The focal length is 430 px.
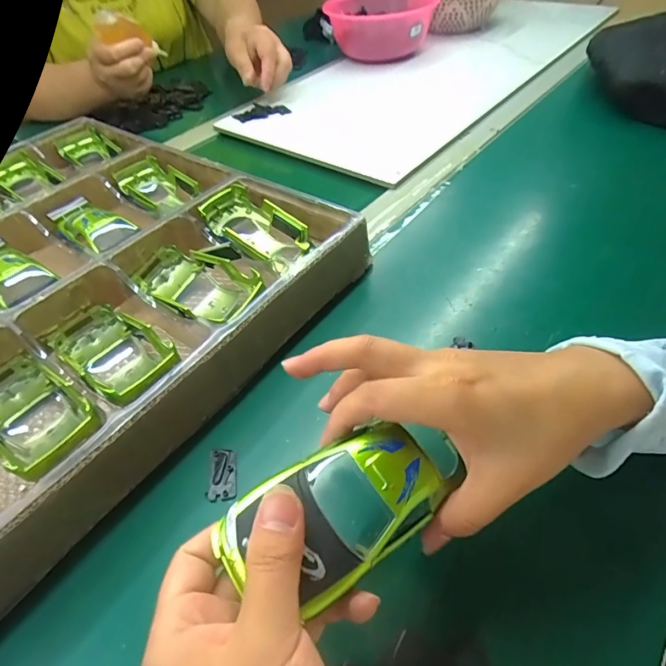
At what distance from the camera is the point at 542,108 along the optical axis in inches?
22.80

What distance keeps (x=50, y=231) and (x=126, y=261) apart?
0.113 meters

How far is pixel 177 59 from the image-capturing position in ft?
2.735

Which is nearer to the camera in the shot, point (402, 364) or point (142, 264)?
point (402, 364)

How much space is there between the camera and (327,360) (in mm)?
211

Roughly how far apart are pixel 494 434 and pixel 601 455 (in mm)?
77

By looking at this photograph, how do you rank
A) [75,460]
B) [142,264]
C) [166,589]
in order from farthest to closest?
[142,264]
[75,460]
[166,589]

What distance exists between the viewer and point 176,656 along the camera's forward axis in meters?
0.139

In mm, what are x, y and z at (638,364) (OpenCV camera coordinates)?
(142, 14, 199)

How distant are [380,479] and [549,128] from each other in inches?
22.41

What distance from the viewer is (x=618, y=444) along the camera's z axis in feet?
0.693

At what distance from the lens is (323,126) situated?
0.808 metres

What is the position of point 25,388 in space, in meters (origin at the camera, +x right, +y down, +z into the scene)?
(-0.233, 0.042, 0.325)

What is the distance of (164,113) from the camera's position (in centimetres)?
67.2

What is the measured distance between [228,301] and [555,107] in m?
0.524

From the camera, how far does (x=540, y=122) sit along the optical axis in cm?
56.5

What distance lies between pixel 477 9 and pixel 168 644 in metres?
0.972

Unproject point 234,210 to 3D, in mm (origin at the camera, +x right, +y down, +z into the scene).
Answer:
(-96, -120, 419)

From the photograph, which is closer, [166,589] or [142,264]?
[166,589]

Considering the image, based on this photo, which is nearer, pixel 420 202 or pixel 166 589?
pixel 166 589

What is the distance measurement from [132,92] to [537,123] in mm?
564

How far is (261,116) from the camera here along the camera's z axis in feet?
2.036

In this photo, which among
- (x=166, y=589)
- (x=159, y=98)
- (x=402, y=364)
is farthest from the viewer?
(x=159, y=98)
